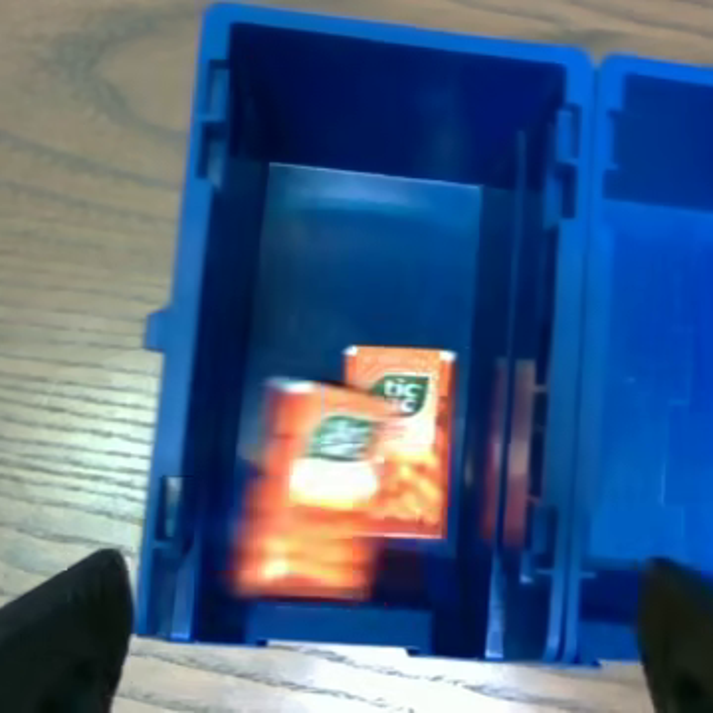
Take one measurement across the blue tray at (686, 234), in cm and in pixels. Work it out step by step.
Actual size ≈ 14.6 cm
Edges: (572, 662), (609, 59)
Size in the image = √((609 - 572)² + (662 - 59)²) = 604 px
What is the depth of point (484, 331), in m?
0.217
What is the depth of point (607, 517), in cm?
23.0
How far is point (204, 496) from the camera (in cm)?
17.5
